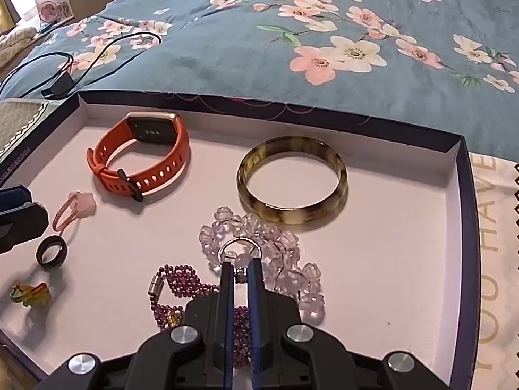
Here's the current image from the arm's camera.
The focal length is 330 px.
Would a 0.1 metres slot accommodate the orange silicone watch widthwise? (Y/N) Y.
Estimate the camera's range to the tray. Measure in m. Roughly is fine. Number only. 0.14
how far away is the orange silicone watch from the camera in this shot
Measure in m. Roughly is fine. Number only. 0.22
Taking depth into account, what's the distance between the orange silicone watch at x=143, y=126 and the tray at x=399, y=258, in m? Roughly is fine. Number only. 0.18
